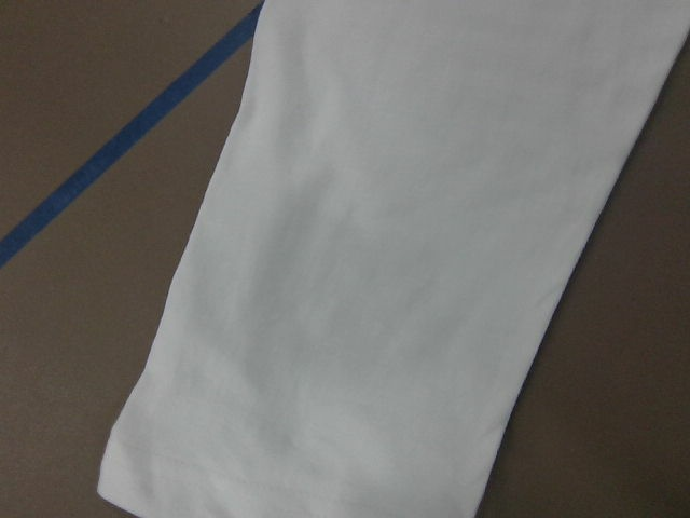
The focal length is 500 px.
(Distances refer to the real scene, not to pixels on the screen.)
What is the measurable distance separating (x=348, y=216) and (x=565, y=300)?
0.086 m

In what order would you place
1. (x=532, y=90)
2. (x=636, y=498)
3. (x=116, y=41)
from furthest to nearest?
(x=116, y=41) > (x=532, y=90) > (x=636, y=498)

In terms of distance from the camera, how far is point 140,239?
205mm

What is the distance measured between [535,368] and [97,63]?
225 mm

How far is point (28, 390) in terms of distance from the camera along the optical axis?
0.196 m

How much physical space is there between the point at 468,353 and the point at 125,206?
15.0 centimetres

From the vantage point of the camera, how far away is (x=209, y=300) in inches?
7.71

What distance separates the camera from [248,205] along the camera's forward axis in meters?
0.203

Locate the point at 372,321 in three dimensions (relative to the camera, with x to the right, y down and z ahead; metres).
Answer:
(0.010, 0.022, 0.187)

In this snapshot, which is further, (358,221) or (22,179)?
(22,179)

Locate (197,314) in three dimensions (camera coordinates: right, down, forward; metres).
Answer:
(-0.057, 0.020, 0.195)

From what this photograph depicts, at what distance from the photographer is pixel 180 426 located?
0.608ft

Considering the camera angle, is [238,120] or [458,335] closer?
[458,335]

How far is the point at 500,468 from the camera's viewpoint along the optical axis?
172 mm

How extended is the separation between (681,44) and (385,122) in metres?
0.120

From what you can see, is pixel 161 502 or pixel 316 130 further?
pixel 316 130

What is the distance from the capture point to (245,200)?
0.204 meters

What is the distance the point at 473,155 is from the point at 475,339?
2.81 inches

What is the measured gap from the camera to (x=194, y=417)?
18.6 cm

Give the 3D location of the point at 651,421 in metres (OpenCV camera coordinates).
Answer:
(0.104, 0.054, 0.170)

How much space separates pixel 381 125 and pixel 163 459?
6.00 inches

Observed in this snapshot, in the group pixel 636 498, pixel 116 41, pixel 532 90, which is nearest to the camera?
pixel 636 498

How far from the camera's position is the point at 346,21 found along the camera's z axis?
0.710ft
